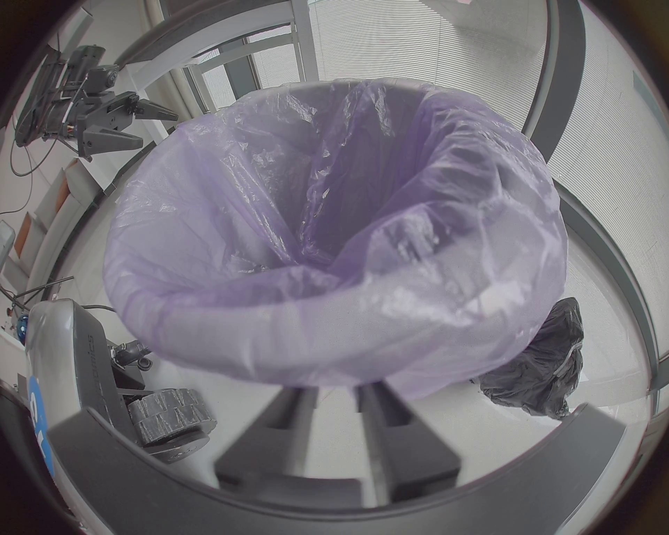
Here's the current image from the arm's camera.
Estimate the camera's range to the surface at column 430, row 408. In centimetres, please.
17.9 cm, roughly.
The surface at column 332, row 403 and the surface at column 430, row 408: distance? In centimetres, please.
~12.9 cm
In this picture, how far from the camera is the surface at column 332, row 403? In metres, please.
0.201 m.
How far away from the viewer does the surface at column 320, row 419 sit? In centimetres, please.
That's 19.0 cm.
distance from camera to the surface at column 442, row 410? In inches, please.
Maybe 6.8 in.
